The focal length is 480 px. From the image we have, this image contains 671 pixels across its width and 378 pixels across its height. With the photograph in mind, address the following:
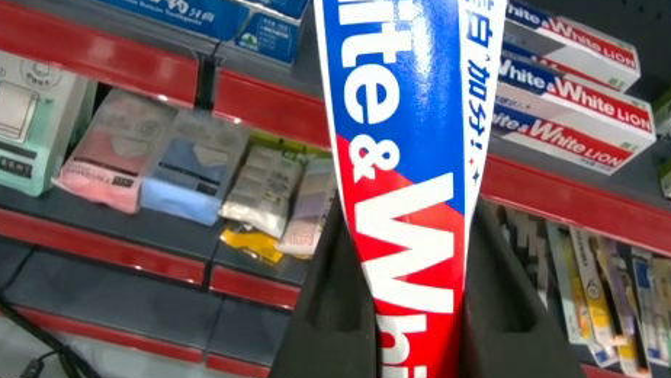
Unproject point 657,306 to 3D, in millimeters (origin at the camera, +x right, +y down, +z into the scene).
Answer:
(586, 214, 841)

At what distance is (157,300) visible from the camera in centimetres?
105.3

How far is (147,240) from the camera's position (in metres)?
0.726

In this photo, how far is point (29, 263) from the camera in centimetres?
104.4

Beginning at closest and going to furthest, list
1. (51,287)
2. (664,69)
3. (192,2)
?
(192,2) → (664,69) → (51,287)

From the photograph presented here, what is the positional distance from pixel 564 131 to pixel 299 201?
464mm

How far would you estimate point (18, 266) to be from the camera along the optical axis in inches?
40.91

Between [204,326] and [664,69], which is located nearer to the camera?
[664,69]

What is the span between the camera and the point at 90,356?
3.504 ft

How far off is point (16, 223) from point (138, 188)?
0.180 m

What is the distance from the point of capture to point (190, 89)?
15.31 inches

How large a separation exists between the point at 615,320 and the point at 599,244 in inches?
5.42

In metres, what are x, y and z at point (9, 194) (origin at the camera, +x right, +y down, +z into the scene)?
(-0.470, 0.008, 0.713)

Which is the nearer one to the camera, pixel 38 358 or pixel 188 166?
pixel 188 166

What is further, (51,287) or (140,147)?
(51,287)

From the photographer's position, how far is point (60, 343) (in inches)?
40.46

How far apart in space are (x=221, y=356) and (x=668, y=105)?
925 millimetres

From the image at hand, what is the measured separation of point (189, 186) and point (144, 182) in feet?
0.210

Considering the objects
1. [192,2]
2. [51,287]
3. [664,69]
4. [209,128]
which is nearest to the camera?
[192,2]

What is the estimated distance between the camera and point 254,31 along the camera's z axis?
372mm

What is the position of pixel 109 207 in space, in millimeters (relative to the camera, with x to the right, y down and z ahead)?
(-340, 28, 734)

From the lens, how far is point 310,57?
15.75 inches

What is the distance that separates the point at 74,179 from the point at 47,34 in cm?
39.3
